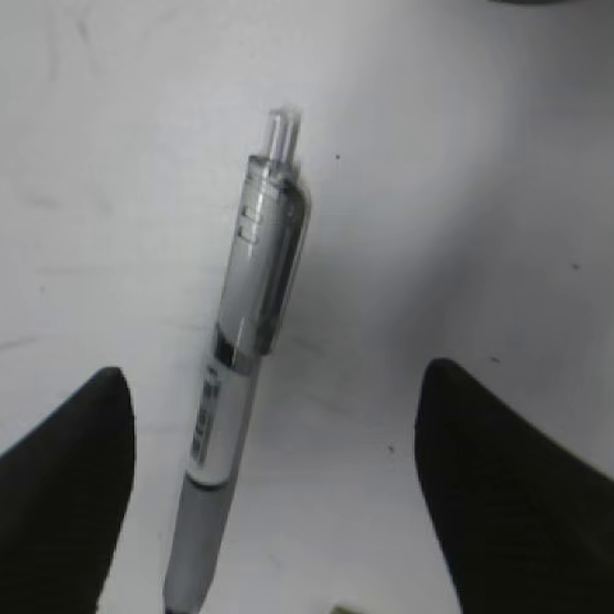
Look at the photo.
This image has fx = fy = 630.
Q: How far past the fingertips, in the pointing direction, is the pen @ x=242, y=371 in m? Answer in a sentence.
A: The gripper's remaining advance to be level with the pen @ x=242, y=371 is 0.036 metres.
